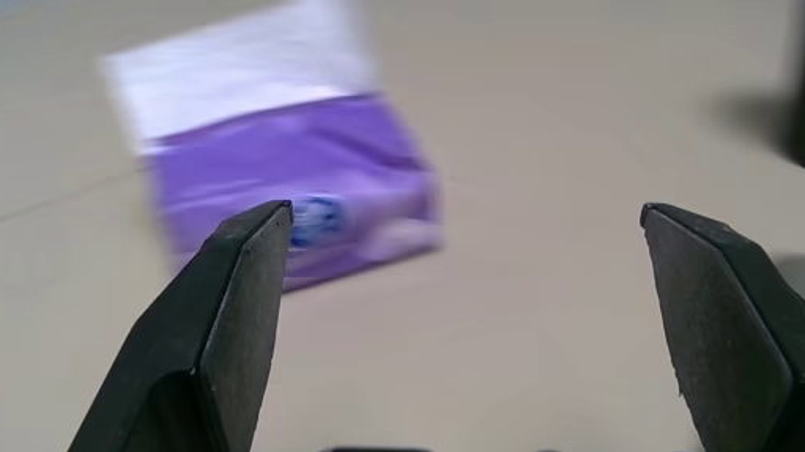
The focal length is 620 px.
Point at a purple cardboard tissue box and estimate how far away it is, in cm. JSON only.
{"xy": [259, 107], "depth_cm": 28.6}
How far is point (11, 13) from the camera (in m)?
0.800
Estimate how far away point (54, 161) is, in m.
0.415
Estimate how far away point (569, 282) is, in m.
0.275
